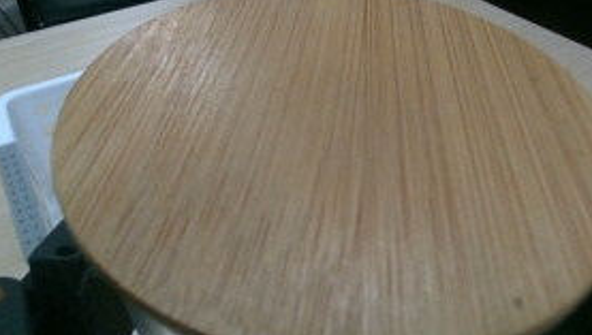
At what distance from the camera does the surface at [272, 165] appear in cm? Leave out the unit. 7.1
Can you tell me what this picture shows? A close view of a round, light-brown wooden disc above a pale table, with a white plastic tray or basket partly visible behind it and a black part at the lower left.
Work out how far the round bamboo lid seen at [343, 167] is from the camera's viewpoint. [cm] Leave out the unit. 7.1
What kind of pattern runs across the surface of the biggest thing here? Fine, straight wood-grain streaks
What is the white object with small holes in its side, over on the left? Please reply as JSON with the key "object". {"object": "white plastic basket or tray"}
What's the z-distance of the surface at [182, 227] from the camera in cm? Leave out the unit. 6.2
